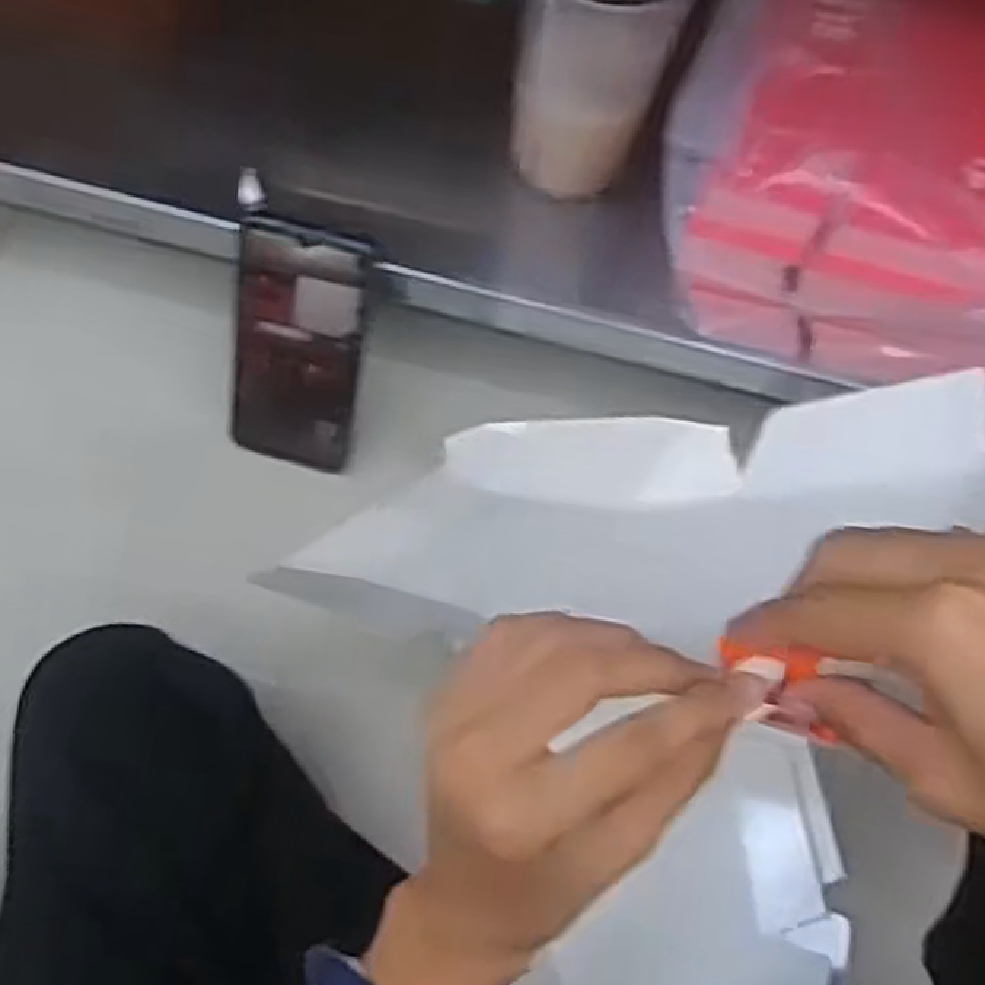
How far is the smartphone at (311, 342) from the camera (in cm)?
65.5
